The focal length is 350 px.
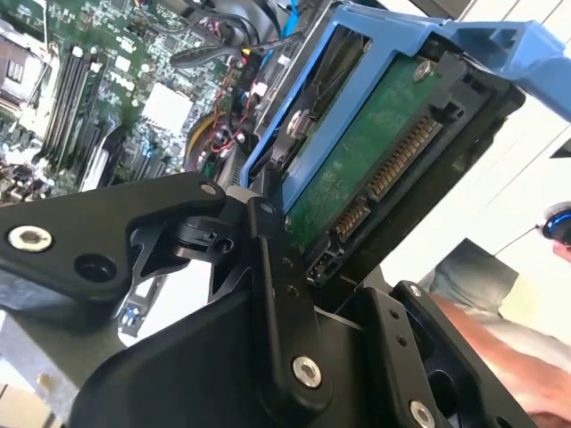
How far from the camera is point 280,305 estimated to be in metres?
0.076

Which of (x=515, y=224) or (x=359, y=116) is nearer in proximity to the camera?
(x=359, y=116)

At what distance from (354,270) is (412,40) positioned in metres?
0.070

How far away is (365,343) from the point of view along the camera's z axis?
90mm

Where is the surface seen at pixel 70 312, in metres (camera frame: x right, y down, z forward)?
(-0.037, 0.017, 0.060)

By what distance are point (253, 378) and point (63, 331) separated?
34 millimetres

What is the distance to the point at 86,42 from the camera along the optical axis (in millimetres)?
367

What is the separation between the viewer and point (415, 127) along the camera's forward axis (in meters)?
0.093

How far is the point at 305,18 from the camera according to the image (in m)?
0.282

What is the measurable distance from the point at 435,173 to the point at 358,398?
58 mm

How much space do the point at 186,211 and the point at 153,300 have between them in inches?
15.53

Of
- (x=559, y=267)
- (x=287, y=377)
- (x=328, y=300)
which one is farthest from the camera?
(x=559, y=267)

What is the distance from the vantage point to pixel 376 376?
79 millimetres

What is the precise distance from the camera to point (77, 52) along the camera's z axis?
355 millimetres

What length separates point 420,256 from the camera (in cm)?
53.8

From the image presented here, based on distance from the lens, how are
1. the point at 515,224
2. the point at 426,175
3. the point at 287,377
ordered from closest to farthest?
the point at 287,377, the point at 426,175, the point at 515,224

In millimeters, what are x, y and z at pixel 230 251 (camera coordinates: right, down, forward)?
(-16, 12, 107)

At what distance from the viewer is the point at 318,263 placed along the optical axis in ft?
0.373

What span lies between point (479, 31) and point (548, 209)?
643 mm

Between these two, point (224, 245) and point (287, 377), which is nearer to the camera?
point (287, 377)

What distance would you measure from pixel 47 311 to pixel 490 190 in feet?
1.738

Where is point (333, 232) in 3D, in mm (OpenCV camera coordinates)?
(15, 6, 111)

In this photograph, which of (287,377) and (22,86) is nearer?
(287,377)
